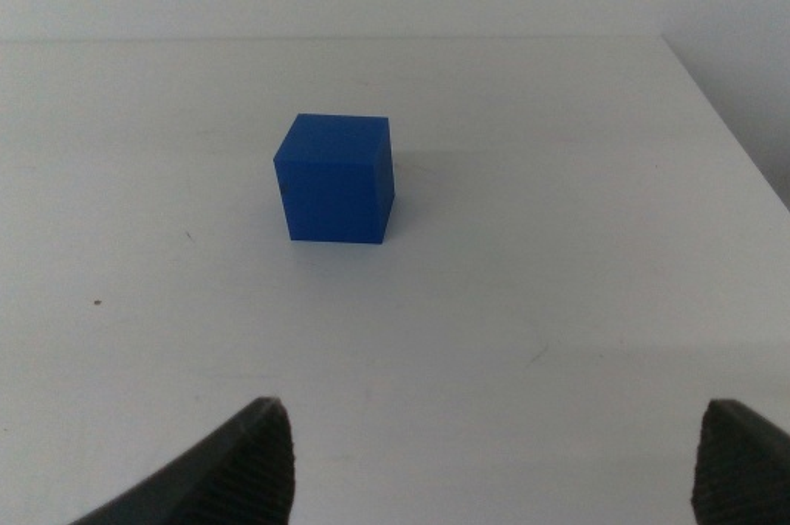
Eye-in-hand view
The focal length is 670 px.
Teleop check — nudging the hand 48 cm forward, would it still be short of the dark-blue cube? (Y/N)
N
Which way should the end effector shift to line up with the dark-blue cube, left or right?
left
